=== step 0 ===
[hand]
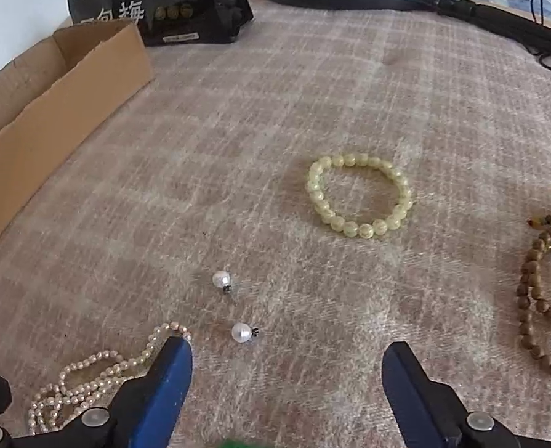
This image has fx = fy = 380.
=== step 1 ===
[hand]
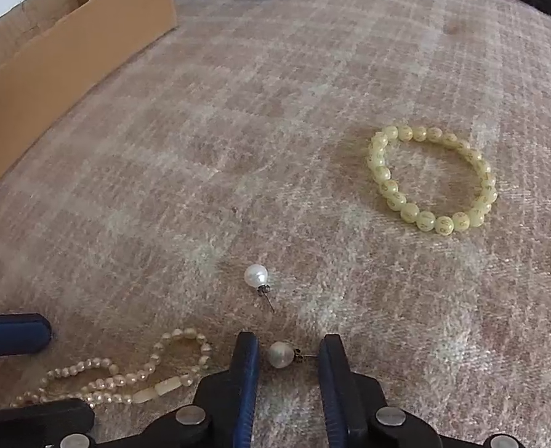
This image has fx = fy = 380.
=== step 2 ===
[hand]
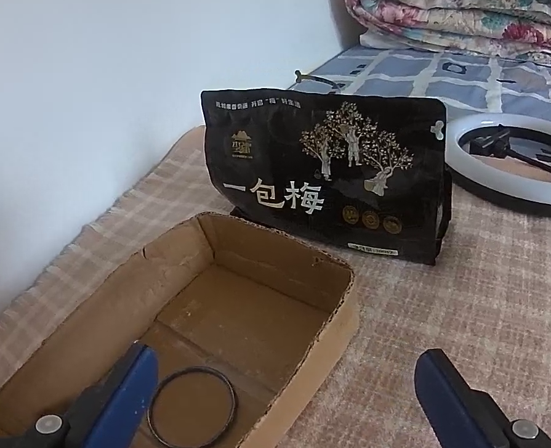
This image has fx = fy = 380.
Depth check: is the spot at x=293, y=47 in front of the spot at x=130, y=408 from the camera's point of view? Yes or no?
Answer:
No
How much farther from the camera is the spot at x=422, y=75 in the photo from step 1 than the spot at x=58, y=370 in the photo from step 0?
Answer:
4.2 cm
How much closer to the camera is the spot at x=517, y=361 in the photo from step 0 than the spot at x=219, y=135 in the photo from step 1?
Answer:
5.2 cm
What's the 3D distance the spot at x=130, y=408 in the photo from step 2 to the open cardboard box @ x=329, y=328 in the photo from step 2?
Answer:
13.9 cm
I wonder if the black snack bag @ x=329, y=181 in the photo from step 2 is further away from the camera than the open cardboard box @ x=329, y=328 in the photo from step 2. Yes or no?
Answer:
Yes
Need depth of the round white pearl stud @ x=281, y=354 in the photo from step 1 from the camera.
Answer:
11.7 cm
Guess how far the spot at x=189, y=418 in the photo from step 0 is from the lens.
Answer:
14.0 cm
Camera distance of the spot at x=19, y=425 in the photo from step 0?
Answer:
14.1 cm
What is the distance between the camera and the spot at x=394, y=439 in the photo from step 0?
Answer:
12.3 cm
